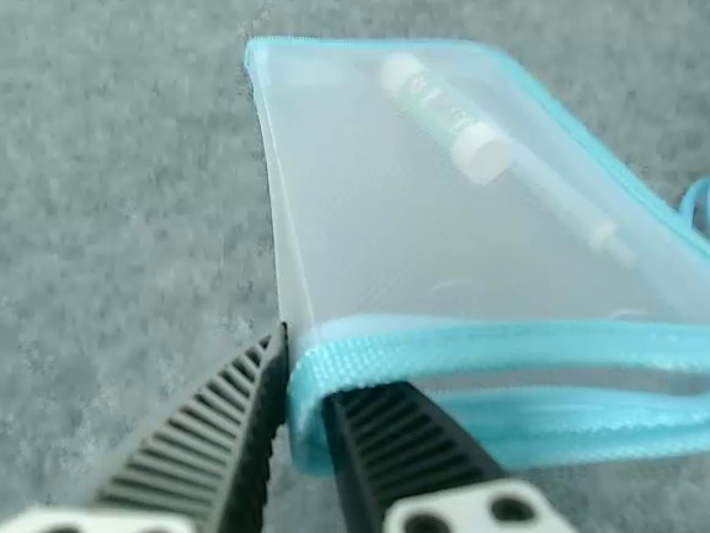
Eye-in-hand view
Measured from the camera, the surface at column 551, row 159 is twenty-four centimetres away.
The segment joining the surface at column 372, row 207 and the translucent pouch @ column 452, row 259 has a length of four centimetres.
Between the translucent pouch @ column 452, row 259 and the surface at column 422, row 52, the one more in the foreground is the translucent pouch @ column 452, row 259.
